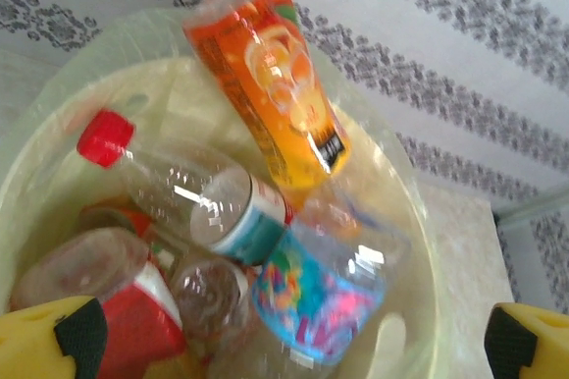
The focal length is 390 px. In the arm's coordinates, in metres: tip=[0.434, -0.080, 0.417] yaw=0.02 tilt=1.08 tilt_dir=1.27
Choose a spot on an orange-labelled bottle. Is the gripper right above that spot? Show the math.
Orange-labelled bottle: at (275, 81)
Going straight down, the gripper lands at: (146, 367)
Gap right in the image ≈ 0.021 m
Gap up in the image ≈ 0.140 m
Image right, in the arm's axes = (cos(yaw), sin(yaw)) = (cos(0.02), sin(0.02)) = (1.000, 0.020)
Image up, in the arm's axes = (-sin(yaw), cos(yaw)) = (-0.020, 1.000)
Move = gap right · image right + gap up · image up = 0.021 · (1.000, 0.020) + 0.140 · (-0.020, 1.000) = (0.018, 0.140) m
New position = tip + move = (0.434, -0.080) + (0.018, 0.140) = (0.452, 0.060) m
Distance to move = √(0.018² + 0.140²) = 0.141 m
Lined up (within 0.02 m)? 0.141 ≥ 0.02, so no
